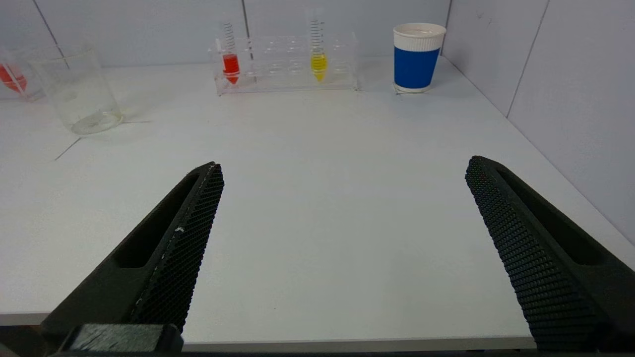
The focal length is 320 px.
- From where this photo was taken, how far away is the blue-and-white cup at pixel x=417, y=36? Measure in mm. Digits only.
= 458
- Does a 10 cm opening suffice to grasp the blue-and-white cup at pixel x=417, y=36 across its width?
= yes
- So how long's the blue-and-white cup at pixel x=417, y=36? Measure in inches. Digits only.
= 4
